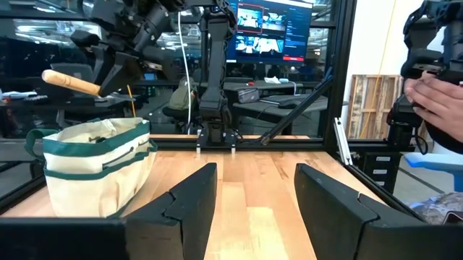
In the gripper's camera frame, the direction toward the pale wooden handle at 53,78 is up.
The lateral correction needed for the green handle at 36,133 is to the left.
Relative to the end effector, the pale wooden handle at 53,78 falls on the left.
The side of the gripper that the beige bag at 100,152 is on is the left.
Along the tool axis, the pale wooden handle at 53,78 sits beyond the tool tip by 20.8 centimetres.
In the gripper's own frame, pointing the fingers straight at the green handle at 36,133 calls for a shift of 31.7 centimetres left and 7.0 centimetres down.
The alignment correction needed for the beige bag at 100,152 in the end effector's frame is 21.0 centimetres left and 9.2 centimetres down.
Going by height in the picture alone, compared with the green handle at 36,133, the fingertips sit lower.
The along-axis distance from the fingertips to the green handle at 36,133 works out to 24.0 centimetres.
